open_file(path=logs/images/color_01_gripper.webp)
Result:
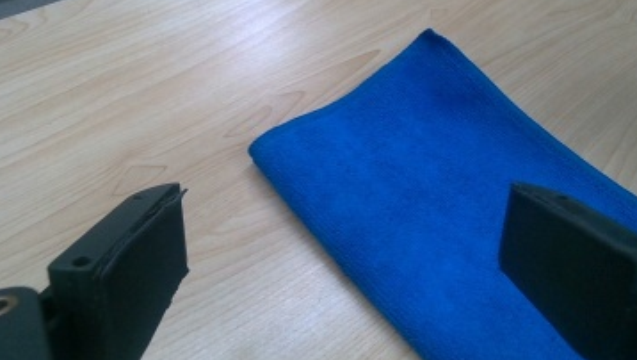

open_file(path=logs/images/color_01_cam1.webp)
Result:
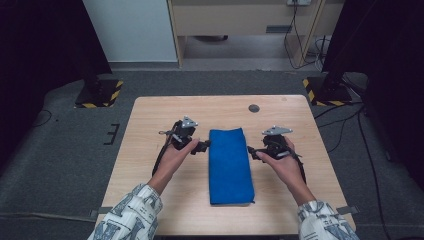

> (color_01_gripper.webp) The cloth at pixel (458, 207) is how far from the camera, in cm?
About 20.7 centimetres.
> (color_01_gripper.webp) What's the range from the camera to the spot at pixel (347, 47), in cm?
About 28.3 centimetres.
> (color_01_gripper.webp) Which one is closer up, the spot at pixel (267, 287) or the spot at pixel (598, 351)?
The spot at pixel (598, 351).
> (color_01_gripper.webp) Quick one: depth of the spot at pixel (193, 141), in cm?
About 22.3 centimetres.
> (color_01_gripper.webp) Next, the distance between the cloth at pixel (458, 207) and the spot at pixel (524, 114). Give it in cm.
About 9.2 centimetres.
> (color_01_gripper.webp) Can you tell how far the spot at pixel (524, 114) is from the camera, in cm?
About 25.2 centimetres.
